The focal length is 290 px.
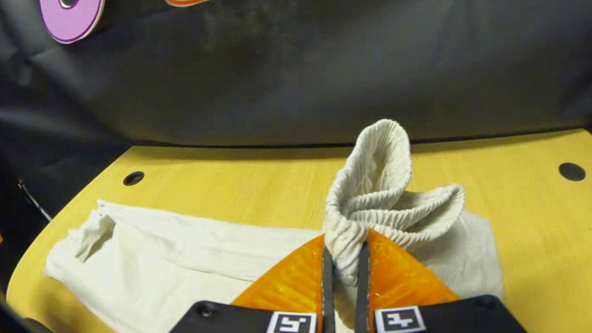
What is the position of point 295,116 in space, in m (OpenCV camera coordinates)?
(-0.002, -0.115, 0.554)

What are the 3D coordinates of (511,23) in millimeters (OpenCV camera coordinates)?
(369, -266, 311)

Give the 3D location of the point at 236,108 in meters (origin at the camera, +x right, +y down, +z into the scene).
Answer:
(-0.127, -0.133, 0.560)

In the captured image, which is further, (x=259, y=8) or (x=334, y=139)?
(x=334, y=139)

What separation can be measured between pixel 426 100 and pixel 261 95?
325 millimetres

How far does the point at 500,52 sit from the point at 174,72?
0.641 meters

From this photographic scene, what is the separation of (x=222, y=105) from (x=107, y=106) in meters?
0.349

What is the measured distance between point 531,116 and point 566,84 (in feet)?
0.415

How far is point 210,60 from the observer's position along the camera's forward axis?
0.481 metres

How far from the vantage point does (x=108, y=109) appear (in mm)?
604

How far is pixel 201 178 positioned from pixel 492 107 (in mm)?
642

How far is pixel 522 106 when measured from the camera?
0.440 m

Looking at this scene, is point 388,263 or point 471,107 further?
point 471,107

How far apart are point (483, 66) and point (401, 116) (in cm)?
20.0

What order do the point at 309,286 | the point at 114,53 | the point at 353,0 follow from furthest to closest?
the point at 114,53 > the point at 353,0 > the point at 309,286

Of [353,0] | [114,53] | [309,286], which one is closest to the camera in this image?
[309,286]

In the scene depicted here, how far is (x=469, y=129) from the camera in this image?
0.516 metres

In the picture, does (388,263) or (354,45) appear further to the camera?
(354,45)

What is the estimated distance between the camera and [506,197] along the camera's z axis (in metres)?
0.378

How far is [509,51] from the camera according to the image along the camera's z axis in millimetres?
351

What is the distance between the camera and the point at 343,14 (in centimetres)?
38.2

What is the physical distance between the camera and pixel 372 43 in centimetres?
41.2

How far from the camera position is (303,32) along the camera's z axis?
1.371 ft
